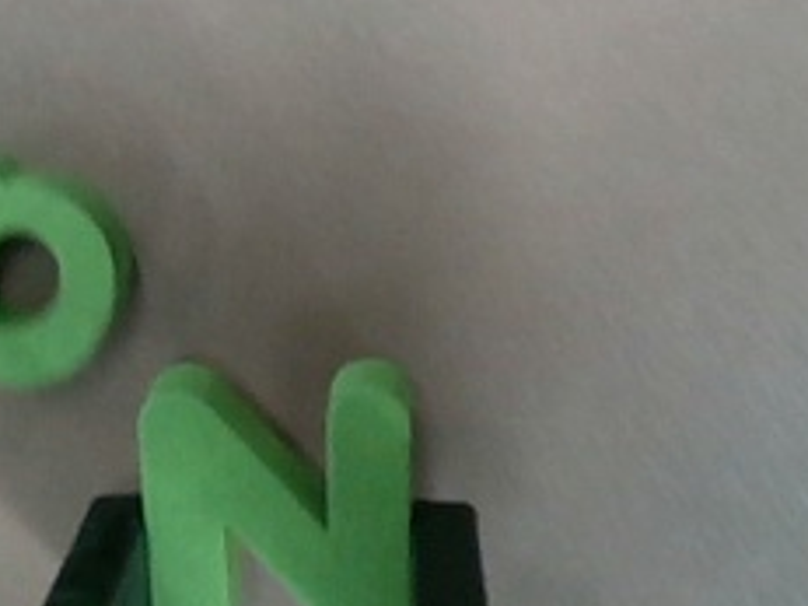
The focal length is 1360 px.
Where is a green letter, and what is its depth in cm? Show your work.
Pixel: (225, 478)
Opposite edges: (145, 512), (411, 507)
Apparent size = sqrt((411 - 145)^2 + (512 - 507)^2) = 266 px
Actual size: about 3.0 cm
Depth = focal length * actual size / apparent size = 1360 * 3.0 / 266 = 15.3 cm
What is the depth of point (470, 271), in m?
0.16
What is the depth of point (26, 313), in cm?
16.3
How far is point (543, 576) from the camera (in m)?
0.17
